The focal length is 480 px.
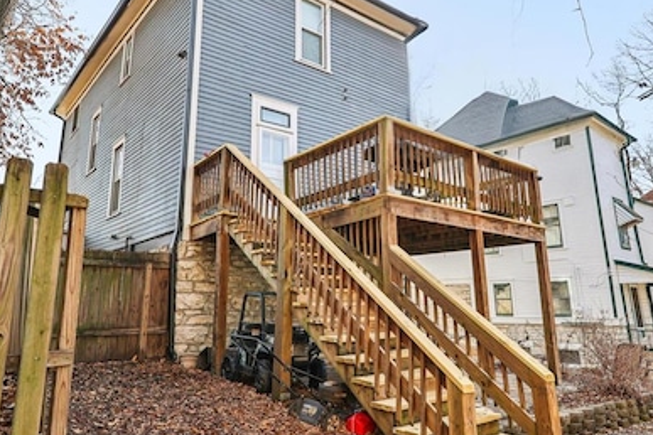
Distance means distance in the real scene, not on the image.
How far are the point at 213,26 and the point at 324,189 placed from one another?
418cm

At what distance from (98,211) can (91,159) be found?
1.93 m

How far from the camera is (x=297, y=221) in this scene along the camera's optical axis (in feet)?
18.1

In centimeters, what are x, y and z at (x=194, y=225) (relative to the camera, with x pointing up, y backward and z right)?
(-11, -792, -221)

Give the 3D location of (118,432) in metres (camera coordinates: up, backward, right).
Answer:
(-1.74, -3.94, -1.69)

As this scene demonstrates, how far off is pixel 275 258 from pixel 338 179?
165cm

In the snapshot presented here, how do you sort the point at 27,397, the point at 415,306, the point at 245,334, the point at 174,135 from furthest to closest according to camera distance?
the point at 174,135 → the point at 245,334 → the point at 415,306 → the point at 27,397

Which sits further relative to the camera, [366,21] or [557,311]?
[557,311]

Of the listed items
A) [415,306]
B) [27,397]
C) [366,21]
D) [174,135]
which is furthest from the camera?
[366,21]

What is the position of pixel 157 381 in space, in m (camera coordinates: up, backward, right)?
(-2.05, -6.07, -2.13)

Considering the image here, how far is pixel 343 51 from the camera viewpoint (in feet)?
35.7

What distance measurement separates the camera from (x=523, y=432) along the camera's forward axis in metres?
4.76

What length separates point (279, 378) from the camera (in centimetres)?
549

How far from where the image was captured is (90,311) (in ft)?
23.3

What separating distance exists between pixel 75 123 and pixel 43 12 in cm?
479

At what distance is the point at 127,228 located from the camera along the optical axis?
10.2 m

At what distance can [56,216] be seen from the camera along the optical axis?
283cm

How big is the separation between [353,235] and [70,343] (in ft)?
13.9

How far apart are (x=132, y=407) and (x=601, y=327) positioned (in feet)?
43.3

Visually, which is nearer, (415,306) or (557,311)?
(415,306)

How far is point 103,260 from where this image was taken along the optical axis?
7275 millimetres

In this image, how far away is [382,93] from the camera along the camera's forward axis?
1153 centimetres

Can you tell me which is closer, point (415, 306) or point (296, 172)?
point (415, 306)
